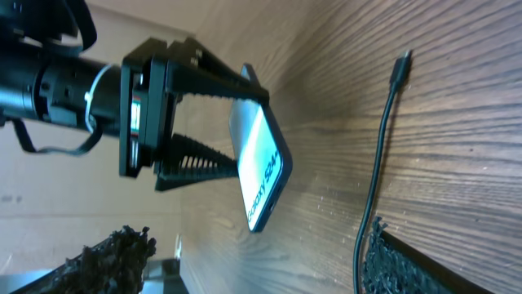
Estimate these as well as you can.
How far do I need to slide sideways to line up with the phone located at x=262, y=152? Report lengths in centimetres.
0.2 cm to the right, more or less.
